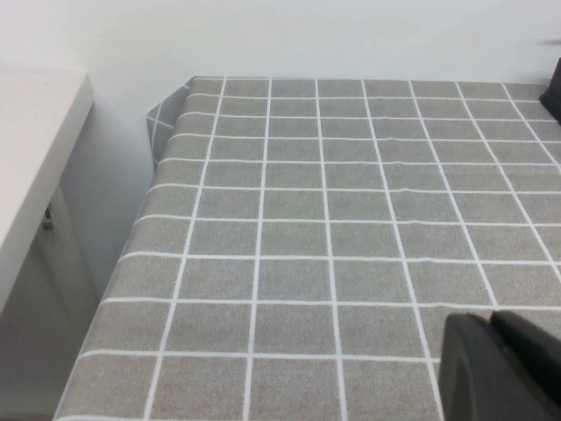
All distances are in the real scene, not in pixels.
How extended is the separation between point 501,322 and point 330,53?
491 millimetres

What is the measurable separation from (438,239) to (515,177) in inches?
4.57

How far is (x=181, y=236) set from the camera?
369mm

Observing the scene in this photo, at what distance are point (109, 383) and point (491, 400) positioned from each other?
237mm

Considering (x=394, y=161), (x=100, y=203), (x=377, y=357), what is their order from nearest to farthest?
(x=377, y=357) → (x=394, y=161) → (x=100, y=203)

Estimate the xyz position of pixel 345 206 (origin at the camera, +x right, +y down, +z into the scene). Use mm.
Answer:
(52, -12, 402)

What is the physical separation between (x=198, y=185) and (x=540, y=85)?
1.326 ft

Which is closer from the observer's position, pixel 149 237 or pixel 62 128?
pixel 149 237

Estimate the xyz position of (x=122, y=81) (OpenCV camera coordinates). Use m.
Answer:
(-0.166, -0.151, 0.574)

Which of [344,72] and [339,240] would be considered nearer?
[339,240]

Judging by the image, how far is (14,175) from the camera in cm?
41.9

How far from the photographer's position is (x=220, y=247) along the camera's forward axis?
36.3 centimetres

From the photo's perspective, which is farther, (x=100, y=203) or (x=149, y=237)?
(x=100, y=203)

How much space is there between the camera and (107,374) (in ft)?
0.920

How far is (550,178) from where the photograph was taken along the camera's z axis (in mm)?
444

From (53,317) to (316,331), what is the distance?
496mm

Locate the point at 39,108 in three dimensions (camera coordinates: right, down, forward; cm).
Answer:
(-22.2, -10.7, 50.2)

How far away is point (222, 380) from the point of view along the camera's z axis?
28.4 centimetres

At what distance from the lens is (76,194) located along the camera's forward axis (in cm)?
66.7

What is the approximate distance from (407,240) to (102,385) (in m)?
0.219

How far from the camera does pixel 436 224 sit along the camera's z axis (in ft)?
1.281

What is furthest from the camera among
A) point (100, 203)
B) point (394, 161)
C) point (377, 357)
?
point (100, 203)

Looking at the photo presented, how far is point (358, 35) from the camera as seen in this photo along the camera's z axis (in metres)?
0.542
